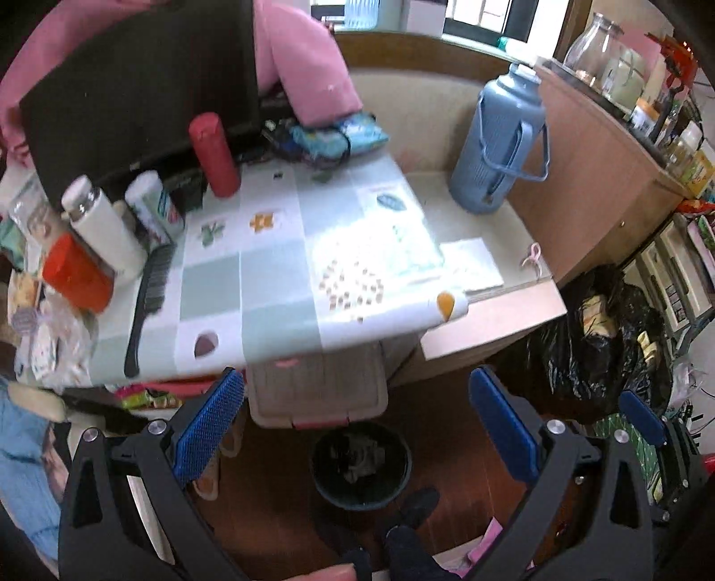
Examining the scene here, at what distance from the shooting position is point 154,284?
0.36m

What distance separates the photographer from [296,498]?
78.6 cm

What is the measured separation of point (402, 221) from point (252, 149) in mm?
347

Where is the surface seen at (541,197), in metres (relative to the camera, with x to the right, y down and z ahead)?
(0.465, -0.235, 0.549)

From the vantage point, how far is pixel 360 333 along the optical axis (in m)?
0.34

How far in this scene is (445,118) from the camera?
1.917 feet

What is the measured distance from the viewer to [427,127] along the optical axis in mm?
607

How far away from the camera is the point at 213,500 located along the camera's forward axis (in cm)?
73.4

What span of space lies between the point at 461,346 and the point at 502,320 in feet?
0.37

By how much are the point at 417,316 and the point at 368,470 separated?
73.7 cm

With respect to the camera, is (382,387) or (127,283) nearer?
(127,283)

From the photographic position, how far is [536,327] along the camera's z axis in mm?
555

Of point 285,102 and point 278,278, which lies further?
point 285,102

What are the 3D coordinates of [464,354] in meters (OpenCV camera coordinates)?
(0.257, 0.150, 0.607)

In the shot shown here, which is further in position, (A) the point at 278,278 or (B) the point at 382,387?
(B) the point at 382,387

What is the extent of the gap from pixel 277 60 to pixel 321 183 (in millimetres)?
245

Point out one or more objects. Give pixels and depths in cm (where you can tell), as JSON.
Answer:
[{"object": "table", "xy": [250, 277], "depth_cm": 37.3}, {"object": "lidded storage box", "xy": [317, 389], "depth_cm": 49.5}, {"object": "orange cup", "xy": [76, 273]}, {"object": "dark screen", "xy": [139, 103]}]

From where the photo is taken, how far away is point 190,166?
18.57 inches
